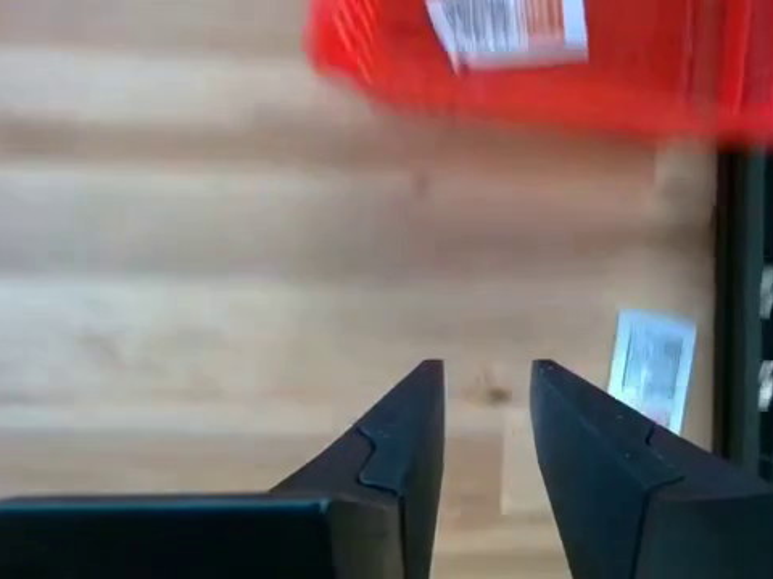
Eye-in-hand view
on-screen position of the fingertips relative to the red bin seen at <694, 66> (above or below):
below
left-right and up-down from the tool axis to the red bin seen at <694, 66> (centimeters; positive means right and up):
(9.4, 6.7)
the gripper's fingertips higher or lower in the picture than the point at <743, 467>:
higher
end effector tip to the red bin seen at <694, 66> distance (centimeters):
18.1
